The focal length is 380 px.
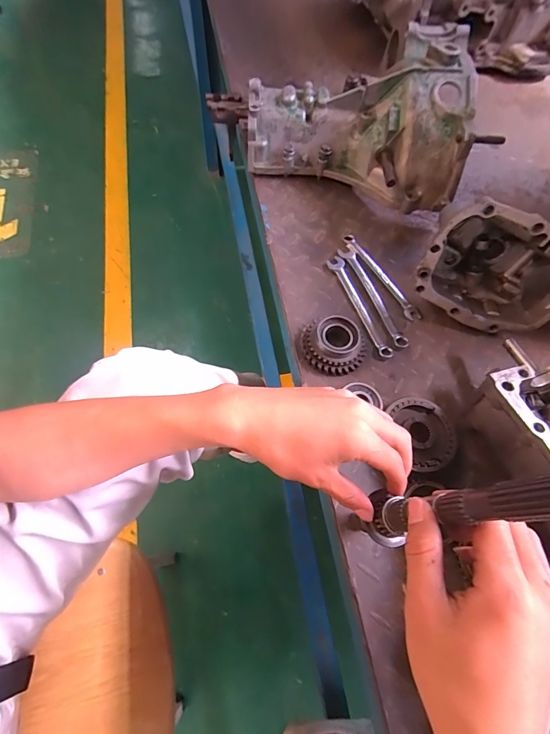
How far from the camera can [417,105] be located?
471 mm

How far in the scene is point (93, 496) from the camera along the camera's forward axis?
34.7 cm

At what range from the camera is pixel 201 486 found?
99.0 centimetres

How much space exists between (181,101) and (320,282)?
1763 mm

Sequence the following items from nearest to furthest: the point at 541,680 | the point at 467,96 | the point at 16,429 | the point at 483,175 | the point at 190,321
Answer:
1. the point at 541,680
2. the point at 16,429
3. the point at 467,96
4. the point at 483,175
5. the point at 190,321

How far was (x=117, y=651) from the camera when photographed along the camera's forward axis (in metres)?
0.515

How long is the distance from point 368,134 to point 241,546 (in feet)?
2.890

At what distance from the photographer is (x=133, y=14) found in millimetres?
2095

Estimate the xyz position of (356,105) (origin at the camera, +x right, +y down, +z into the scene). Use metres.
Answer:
(0.110, -0.353, 0.509)

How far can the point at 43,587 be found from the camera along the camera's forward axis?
1.271 feet

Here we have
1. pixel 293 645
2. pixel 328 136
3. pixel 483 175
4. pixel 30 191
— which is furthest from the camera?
pixel 30 191

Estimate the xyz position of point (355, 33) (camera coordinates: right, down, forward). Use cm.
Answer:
(15.6, -64.4, 72.8)

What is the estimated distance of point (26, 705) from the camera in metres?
0.482

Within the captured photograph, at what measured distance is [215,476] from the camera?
0.996 m

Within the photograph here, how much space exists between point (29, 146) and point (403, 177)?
1873mm

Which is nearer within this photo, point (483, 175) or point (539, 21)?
point (483, 175)

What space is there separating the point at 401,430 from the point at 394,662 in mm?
205

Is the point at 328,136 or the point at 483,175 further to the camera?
the point at 483,175

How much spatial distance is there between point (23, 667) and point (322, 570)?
621 millimetres

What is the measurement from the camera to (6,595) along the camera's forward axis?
371 millimetres

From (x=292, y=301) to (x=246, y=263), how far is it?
1.953ft

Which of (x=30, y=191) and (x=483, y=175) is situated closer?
(x=483, y=175)

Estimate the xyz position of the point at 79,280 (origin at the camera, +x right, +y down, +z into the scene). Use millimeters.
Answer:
(-672, -298, 1296)
